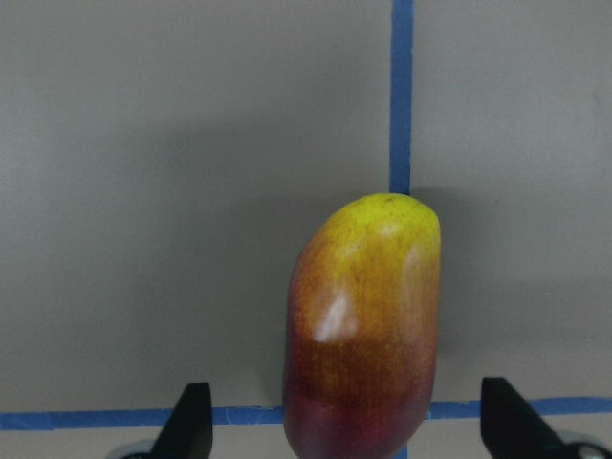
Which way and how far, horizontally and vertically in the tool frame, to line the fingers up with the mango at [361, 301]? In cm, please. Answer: right 0.7 / up 3.1
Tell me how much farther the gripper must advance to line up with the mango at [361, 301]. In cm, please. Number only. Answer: 0.7
